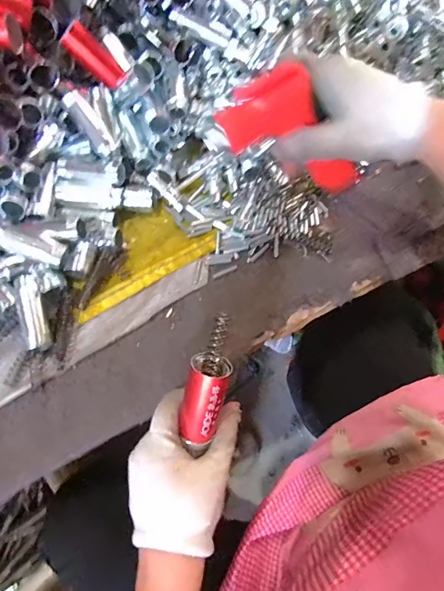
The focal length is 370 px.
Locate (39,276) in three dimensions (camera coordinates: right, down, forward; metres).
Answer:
(-0.186, -0.019, 0.379)

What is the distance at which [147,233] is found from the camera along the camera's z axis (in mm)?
422

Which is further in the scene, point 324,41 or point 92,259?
point 324,41

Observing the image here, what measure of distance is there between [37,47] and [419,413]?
1.937 feet

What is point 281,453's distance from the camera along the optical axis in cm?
86.0

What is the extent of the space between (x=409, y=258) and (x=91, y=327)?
33.9 centimetres

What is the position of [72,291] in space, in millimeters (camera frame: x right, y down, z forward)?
(-157, -4, 391)

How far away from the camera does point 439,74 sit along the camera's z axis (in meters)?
0.443

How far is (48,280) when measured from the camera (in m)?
0.381

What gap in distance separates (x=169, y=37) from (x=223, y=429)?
0.405 m

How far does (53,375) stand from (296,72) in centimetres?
33.0

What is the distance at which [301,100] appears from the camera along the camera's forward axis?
0.854 ft

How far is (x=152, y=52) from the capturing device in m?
0.405

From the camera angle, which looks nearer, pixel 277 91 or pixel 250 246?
pixel 277 91

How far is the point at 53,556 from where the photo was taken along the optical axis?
0.438 meters

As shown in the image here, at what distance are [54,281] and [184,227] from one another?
14.9 centimetres

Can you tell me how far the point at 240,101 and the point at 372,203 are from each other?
22.4 centimetres

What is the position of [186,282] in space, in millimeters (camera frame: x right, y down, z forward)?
(-38, -14, 394)

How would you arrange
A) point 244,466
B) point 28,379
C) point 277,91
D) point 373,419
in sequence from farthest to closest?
point 244,466 > point 373,419 > point 28,379 > point 277,91

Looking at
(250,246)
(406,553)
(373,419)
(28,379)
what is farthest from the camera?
(373,419)

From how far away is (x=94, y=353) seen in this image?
0.368m

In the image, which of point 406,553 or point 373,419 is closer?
point 406,553

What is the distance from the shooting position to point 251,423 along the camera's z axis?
890 millimetres
